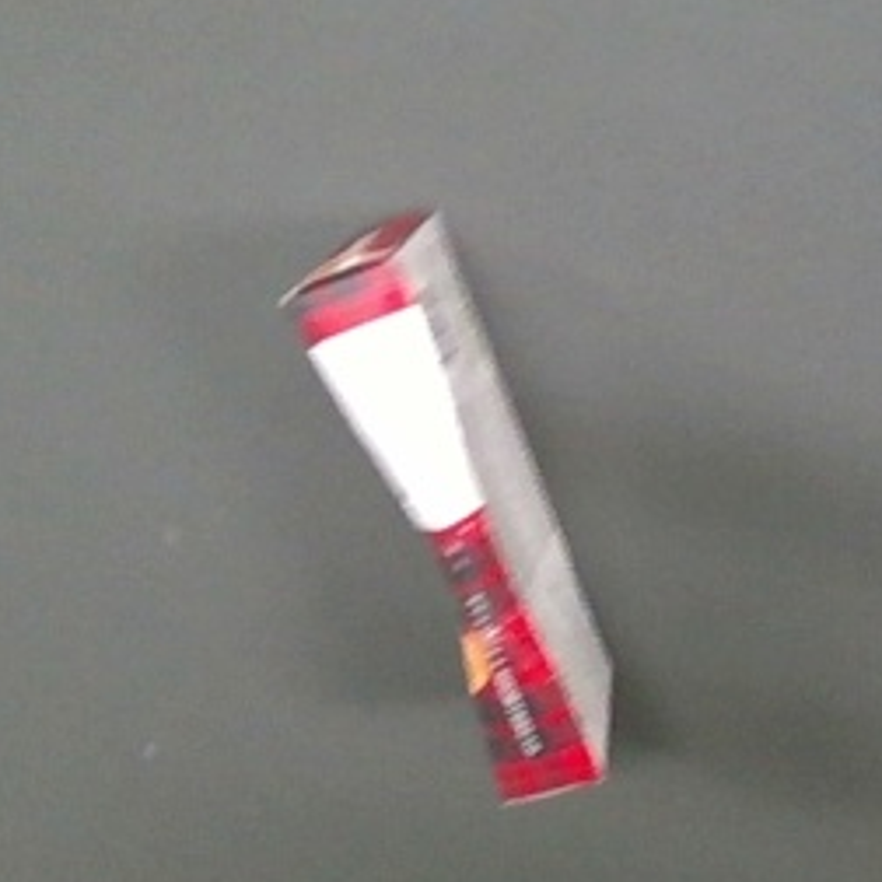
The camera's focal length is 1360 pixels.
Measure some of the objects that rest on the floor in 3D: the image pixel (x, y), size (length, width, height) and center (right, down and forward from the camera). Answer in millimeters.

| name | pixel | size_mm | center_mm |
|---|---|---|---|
| red and white box | [390, 323] | [213, 45, 109] | [16, 21, 534] |

